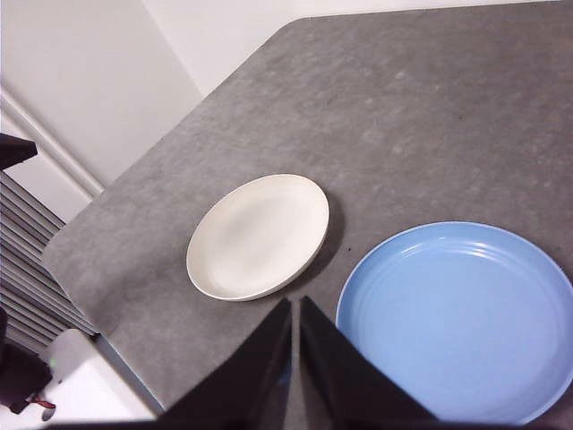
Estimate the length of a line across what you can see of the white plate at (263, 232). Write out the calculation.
True size ~ 19.6 cm
Edges: (199, 289), (318, 187)
Size in pixels = sqrt((318 - 199)**2 + (289 - 187)**2) = 157 px
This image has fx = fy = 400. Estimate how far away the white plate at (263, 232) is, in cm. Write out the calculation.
Depth = focal length * true size / size in pixels = 400 * 19.6 / 157 = 49.9 cm
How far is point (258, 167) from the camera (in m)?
0.646
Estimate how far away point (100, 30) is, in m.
1.251
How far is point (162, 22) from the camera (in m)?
1.338
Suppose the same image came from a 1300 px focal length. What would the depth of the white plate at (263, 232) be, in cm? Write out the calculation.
Depth = focal length * true size / size in pixels = 1300 * 19.6 / 157 = 162.3 cm
